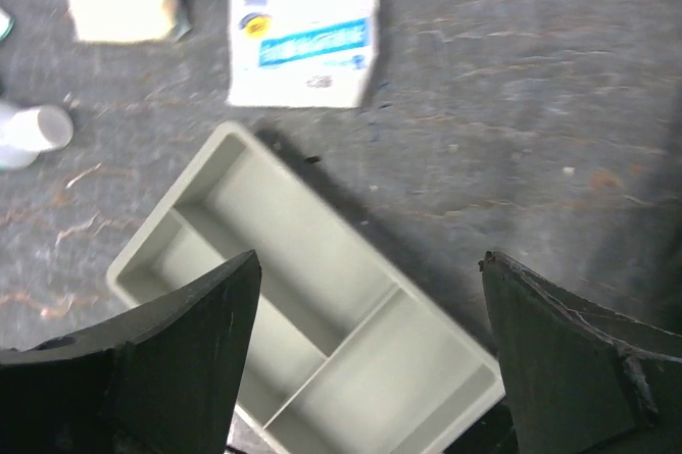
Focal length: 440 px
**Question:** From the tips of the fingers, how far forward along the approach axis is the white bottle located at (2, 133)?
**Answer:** 14.5 centimetres

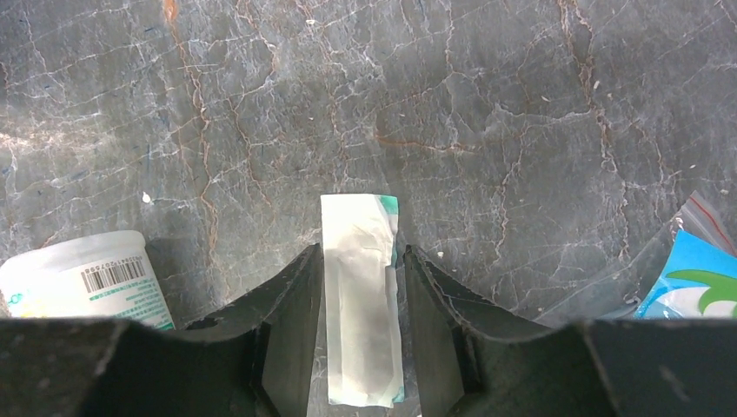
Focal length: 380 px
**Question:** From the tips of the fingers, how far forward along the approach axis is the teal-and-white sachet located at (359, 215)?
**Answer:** 1.6 centimetres

